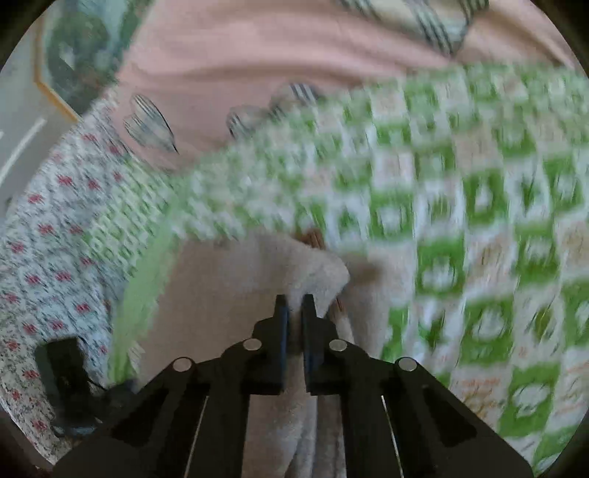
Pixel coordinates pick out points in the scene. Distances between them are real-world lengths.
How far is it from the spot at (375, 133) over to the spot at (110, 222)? 0.715 m or so.
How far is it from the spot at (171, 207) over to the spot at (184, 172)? 0.125 m or so.
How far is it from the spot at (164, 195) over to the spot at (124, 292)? 0.324 m or so.
